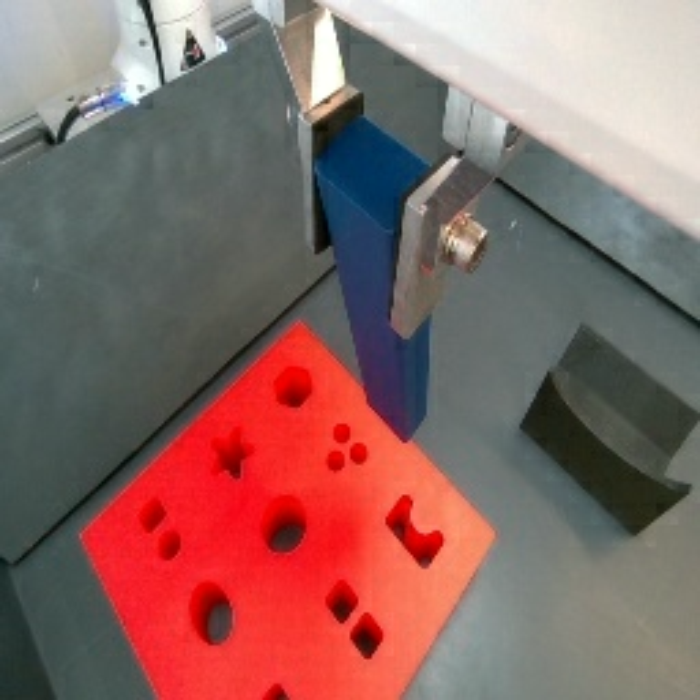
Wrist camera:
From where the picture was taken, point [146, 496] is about 33.9 cm away.
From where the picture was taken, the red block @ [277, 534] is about 36.5 cm away.
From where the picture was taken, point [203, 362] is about 43.5 cm away.
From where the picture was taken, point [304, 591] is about 30.9 cm away.
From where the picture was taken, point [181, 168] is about 41.2 cm away.
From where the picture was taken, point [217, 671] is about 28.6 cm away.
